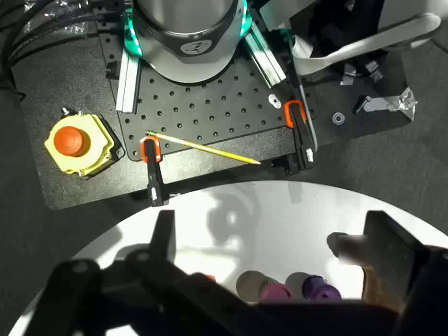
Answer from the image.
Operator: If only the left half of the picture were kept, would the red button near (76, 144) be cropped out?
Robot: No.
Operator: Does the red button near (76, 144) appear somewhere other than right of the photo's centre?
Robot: Yes.
